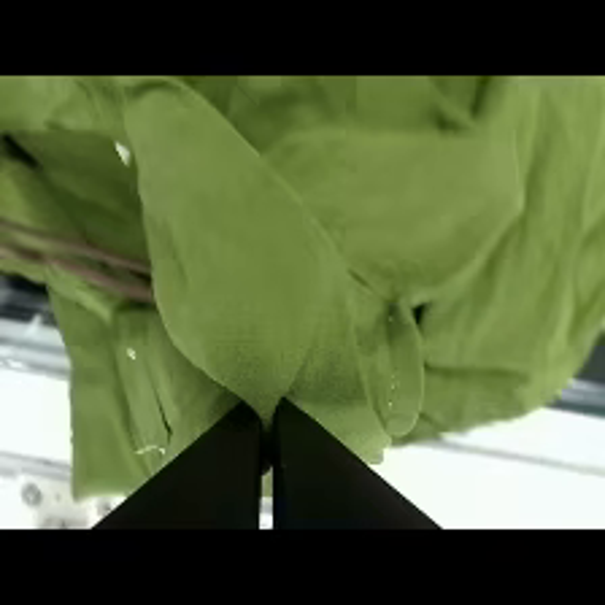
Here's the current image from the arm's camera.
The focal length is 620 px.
Input: which one is more distant point column 125, row 455 or point column 517, row 120
Output: point column 125, row 455
Input: How far away does point column 60, row 401 sit from the point where this was shot?
Output: 55.0cm
Input: Give the 3D distance separating point column 468, row 295 and point column 449, row 382.
Output: 7.5cm
Input: What distance separates point column 449, row 382 from the camera?
Output: 42.6cm
Input: Please tell me the depth of point column 519, row 387 as seen from the camera.
Output: 41.2cm
Input: Tell me how far into the scene point column 468, row 295 sits, measured from the camera.
Output: 37.6cm
Input: Work out how far point column 106, row 422 is from the camera's viewpoint.
Output: 48.1cm
Input: If you measured straight from point column 106, row 422 to point column 60, row 401 with a ruler, what would you get?
Output: 9.0cm
